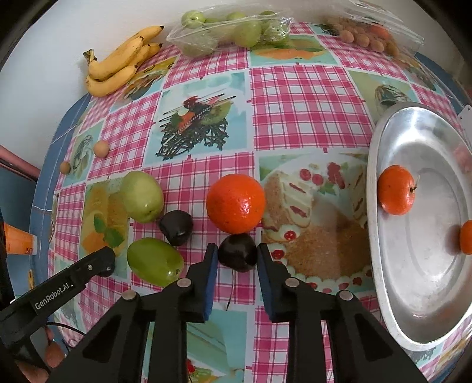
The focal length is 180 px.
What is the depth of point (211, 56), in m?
0.21
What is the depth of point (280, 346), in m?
0.10
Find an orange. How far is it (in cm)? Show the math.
Location: (235, 198)
Endpoints: (235, 173), (235, 233)
Apparent size = 233 - 173 = 60 px
True size ≈ 3.8 cm
Depth = focal length × true size / apparent size = 180 × 3.8 / 60 = 11.4 cm
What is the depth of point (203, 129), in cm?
17.0
